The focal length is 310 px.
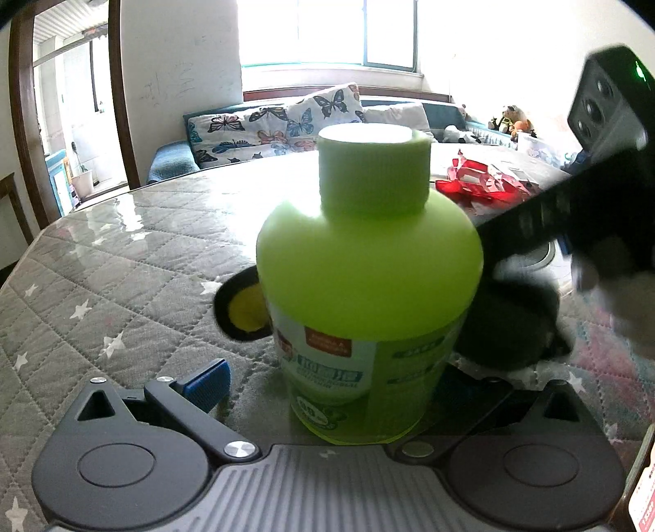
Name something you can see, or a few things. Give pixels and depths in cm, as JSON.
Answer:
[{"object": "quilted table", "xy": [123, 254], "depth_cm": 26.0}, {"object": "lime-green bottle", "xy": [369, 278], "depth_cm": 7.4}, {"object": "cloth", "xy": [157, 273], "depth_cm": 23.2}]

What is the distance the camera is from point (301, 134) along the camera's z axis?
5.327 feet

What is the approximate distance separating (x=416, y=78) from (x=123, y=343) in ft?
11.259

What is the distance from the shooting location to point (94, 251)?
10.60 inches

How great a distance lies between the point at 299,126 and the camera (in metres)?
1.606

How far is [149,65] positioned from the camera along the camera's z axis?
1189 mm

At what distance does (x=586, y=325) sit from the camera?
0.173 m

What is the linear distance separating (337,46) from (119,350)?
3087 millimetres

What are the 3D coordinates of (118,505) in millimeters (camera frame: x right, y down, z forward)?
(-39, 39, 35)

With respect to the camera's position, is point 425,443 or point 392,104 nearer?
point 425,443

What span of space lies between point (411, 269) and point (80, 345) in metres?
0.224

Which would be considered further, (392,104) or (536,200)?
(392,104)

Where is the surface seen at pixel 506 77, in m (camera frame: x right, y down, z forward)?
(1.447, -1.741, 1.722)

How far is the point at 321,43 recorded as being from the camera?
211.8cm

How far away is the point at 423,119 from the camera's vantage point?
192.2 centimetres

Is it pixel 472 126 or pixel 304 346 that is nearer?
pixel 304 346

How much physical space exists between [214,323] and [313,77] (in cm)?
275.2

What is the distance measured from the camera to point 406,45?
235.7 cm
